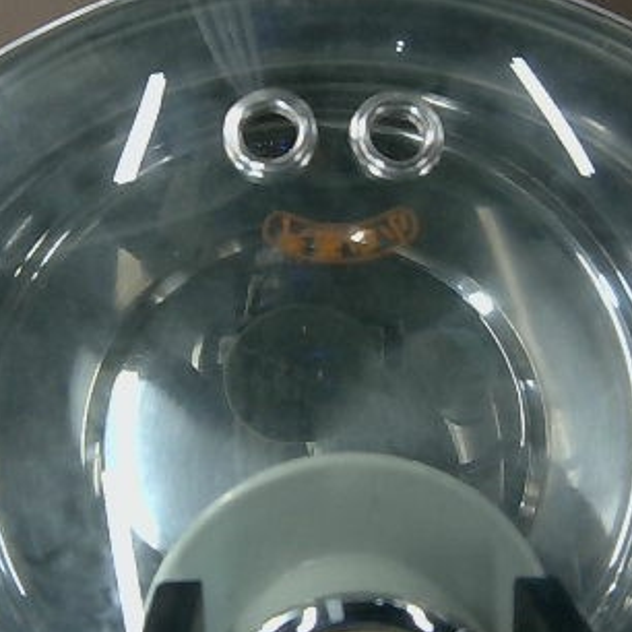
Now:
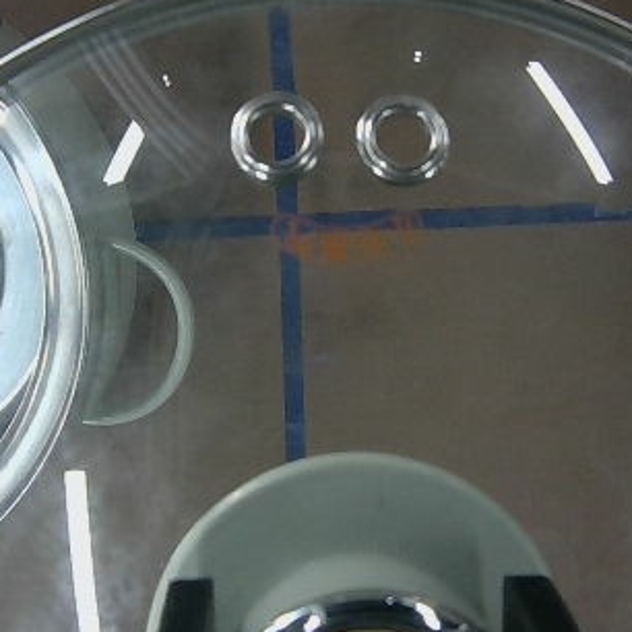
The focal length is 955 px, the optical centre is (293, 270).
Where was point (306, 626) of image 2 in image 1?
moved
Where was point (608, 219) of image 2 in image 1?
out of view
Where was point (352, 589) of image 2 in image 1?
moved
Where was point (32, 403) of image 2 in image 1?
out of view
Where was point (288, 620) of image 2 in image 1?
moved
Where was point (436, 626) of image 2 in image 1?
moved
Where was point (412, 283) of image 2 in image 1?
out of view
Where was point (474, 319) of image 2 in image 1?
out of view
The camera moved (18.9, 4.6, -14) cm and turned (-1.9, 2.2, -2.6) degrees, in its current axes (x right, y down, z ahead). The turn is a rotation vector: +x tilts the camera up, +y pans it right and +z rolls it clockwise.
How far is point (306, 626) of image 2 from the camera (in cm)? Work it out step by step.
Match in image 1: it moved, so can't triangulate
Depth by eye: about 13.3 cm
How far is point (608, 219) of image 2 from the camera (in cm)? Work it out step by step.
Match in image 1: out of view, so can't triangulate
Depth by eye: about 45.8 cm
